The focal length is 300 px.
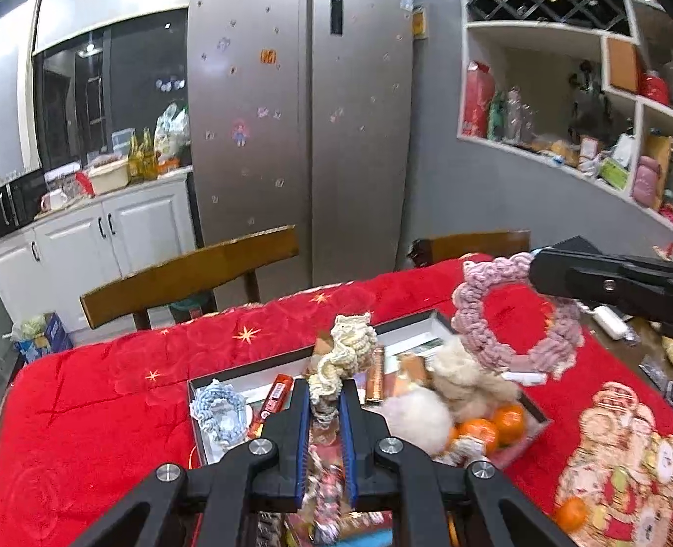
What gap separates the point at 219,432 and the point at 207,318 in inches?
8.84

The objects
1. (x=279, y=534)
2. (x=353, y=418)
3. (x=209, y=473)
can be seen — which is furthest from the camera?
(x=279, y=534)

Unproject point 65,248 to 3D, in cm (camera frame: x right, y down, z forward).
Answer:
(-143.8, -18.8, 112.9)

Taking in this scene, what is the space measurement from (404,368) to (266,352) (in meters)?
0.18

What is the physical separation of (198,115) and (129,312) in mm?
750

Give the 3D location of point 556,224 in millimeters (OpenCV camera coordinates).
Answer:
(740, -185, 809)

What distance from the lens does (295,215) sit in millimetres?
1252

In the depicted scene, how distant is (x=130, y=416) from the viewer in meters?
0.26

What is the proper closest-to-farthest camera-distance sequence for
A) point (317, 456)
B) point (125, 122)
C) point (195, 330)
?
point (317, 456) → point (195, 330) → point (125, 122)

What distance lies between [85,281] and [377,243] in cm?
163.3

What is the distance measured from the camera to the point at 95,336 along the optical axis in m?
1.41

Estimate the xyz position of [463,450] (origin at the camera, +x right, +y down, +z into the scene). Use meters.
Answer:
(0.118, 0.155, 0.219)

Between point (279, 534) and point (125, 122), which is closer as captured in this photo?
point (279, 534)

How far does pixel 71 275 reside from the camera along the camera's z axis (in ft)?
3.94

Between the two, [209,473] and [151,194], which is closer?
[209,473]

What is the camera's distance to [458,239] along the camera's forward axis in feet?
2.48

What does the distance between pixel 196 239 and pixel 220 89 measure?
87.3 cm

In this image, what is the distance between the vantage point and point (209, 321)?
41.7 centimetres

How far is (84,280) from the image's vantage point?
1256 millimetres

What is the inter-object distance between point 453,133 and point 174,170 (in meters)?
1.38

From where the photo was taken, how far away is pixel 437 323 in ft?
1.30

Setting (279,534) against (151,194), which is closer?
(279,534)

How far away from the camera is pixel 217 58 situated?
0.81m
